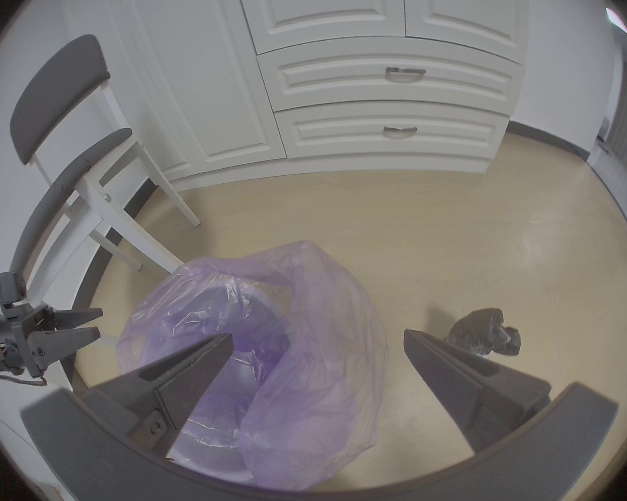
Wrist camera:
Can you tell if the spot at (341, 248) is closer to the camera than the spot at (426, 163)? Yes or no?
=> yes
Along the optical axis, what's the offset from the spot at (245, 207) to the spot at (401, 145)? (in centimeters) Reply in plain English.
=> Roughly -12.7 centimeters.
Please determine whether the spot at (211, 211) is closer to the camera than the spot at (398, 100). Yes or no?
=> no
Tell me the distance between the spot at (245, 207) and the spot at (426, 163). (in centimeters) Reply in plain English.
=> 69.9 centimeters
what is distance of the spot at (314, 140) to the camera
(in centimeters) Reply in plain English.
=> The depth is 57.5 centimeters.
